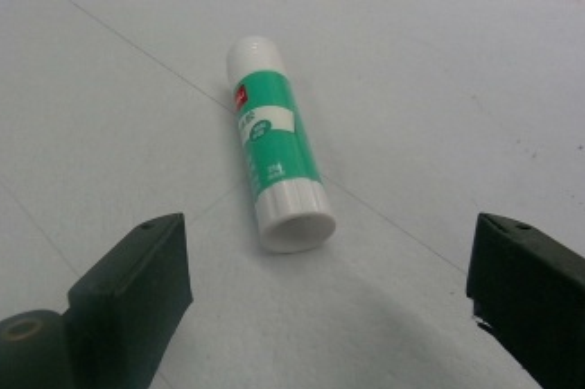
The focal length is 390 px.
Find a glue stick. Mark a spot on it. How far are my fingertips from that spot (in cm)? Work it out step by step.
Where the fingertips would meet: pixel (324, 237), depth: about 11.2 cm
Glue stick: pixel (293, 210), depth: about 12.4 cm
Forward = object depth - fingertip depth = 12.4 - 11.2 = 1.2 cm
Right of the fingertips: about -0.9 cm
Down from the fingertips: about -0.8 cm
Total distance = sqrt(forward^2 + right^2 + down^2) = sqrt(1.2^2 + (-0.9)^2 + (-0.8)^2) = 1.7 cm
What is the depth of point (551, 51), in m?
0.209
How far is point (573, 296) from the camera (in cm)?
6.7
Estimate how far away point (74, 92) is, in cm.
19.1
